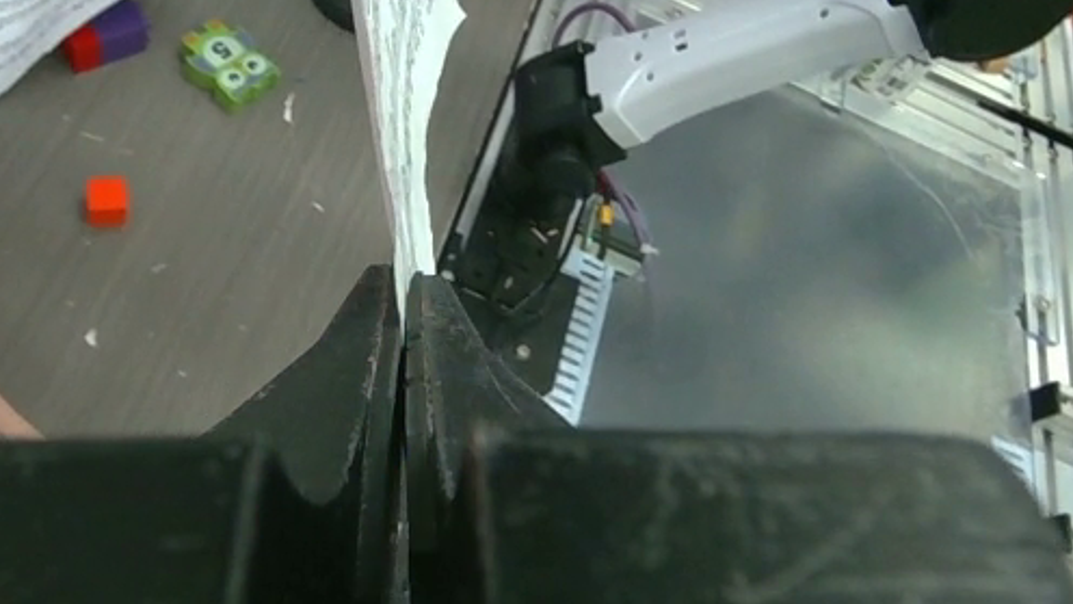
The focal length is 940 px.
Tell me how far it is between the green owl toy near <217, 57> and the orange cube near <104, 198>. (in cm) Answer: 15.2 centimetres
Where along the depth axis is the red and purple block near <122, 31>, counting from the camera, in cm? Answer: 69.9 centimetres
